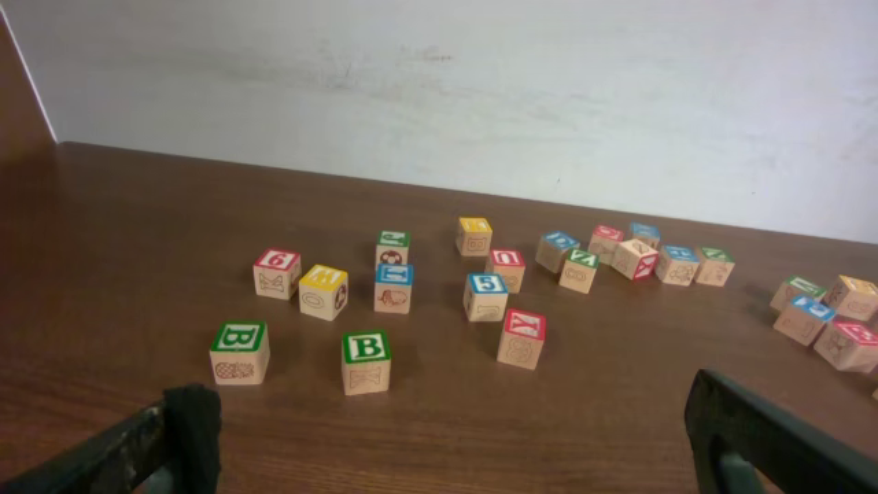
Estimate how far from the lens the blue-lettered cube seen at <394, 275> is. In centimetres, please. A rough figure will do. Looks like 37 centimetres.
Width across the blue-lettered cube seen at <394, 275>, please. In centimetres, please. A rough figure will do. Something like 3 centimetres.
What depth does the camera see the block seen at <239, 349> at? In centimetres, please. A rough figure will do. About 28 centimetres.
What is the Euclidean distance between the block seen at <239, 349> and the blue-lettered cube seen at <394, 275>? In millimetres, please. It's about 134 millimetres.
